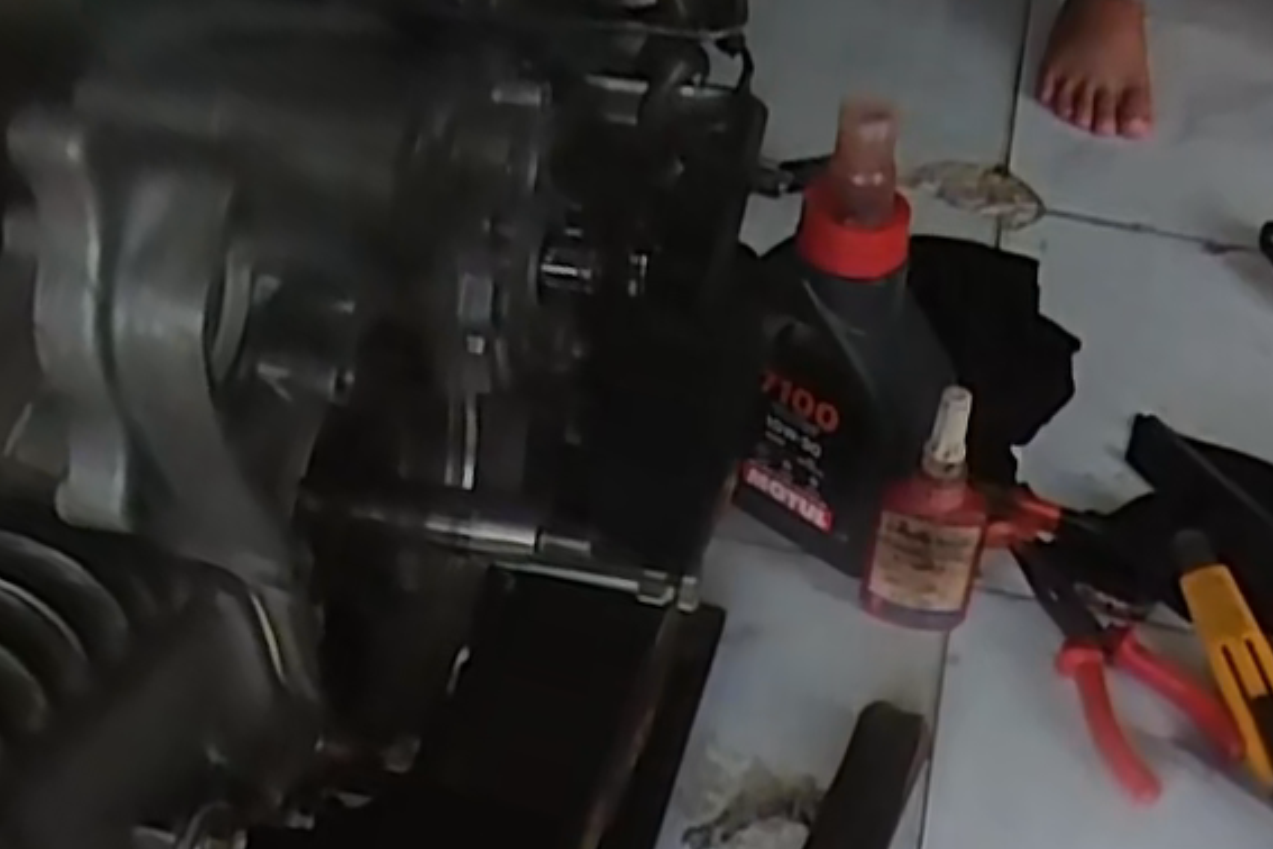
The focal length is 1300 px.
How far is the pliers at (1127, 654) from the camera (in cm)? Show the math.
Edges: (1024, 542), (1153, 800)
Actual span across the line of sight ≈ 14.6 cm
Span in pixels = √((1153 - 1024)² + (800 - 542)²) = 288 px
Depth = focal length × actual span / span in pixels = 1300 × 14.6 / 288 = 65.9 cm
